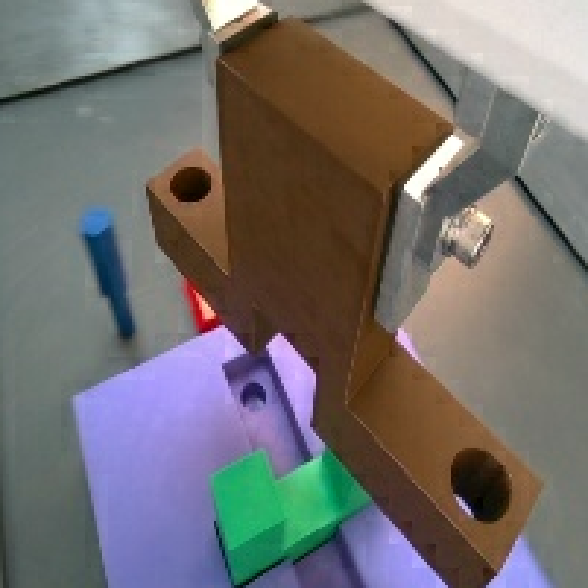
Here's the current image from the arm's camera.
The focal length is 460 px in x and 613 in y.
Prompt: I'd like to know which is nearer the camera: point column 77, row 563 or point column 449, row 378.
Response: point column 77, row 563

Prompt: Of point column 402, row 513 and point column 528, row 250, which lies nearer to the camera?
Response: point column 402, row 513

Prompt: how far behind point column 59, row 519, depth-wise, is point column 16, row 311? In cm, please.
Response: 8.0 cm

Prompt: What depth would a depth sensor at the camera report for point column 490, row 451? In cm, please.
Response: 16.1 cm

